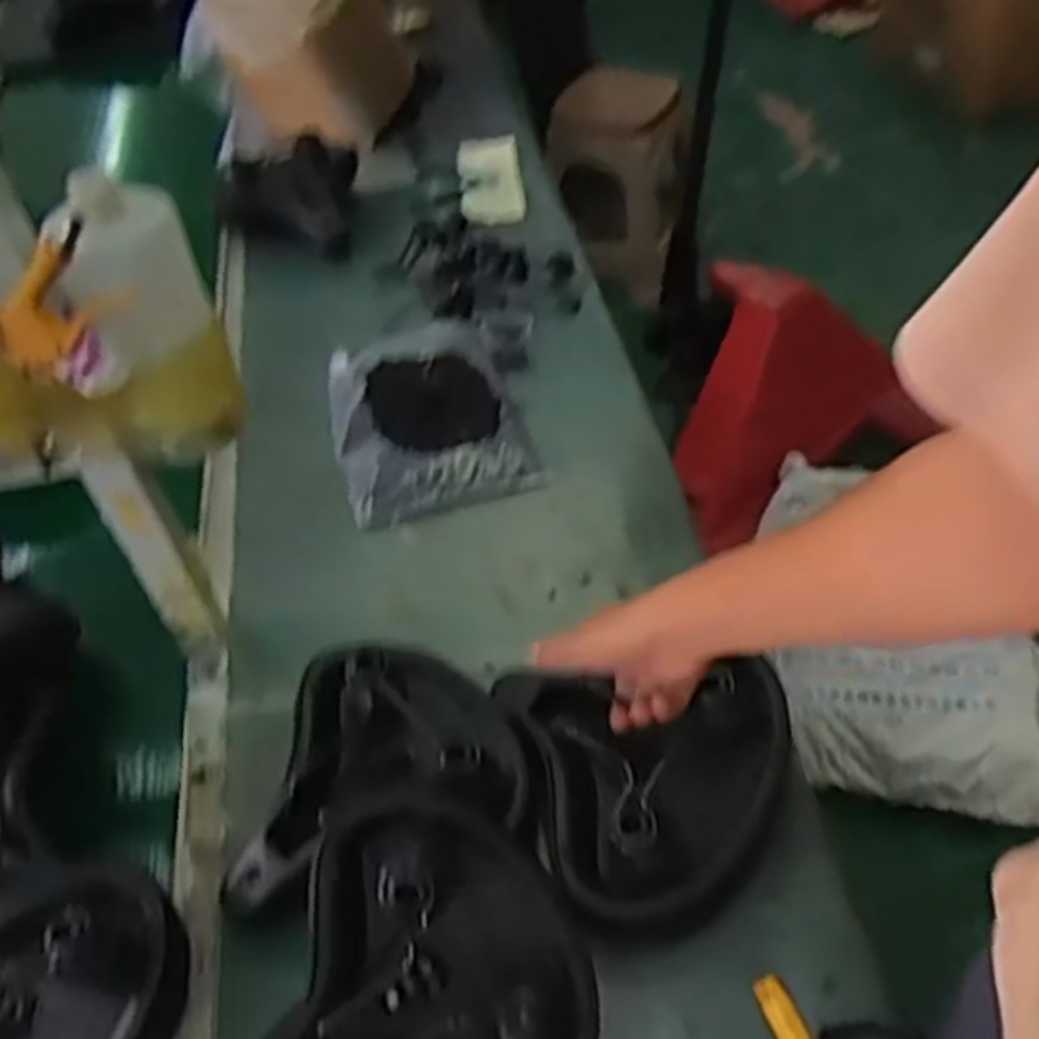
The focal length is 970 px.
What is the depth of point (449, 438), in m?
1.140
